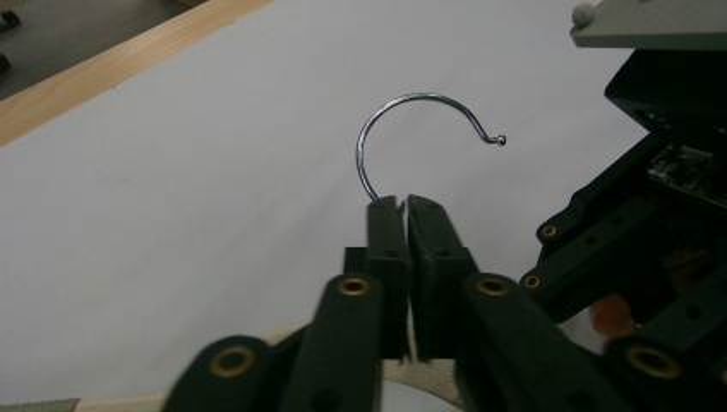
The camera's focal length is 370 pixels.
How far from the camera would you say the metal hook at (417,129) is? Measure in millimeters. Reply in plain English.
About 264 mm.

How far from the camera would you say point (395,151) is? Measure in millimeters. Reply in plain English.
About 252 mm.

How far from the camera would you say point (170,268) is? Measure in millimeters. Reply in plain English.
About 201 mm.

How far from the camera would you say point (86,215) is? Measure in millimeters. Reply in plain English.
About 223 mm.

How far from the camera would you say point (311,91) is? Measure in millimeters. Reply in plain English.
About 291 mm.

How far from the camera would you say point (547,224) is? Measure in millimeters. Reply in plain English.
About 144 mm.

